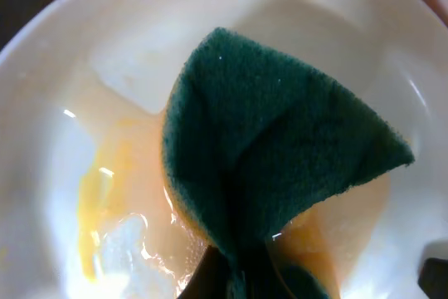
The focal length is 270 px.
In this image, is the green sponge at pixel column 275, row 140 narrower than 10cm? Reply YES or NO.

YES

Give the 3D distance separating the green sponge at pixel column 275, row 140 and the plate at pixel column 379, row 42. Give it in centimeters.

5cm

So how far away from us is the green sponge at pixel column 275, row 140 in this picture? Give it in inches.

4in

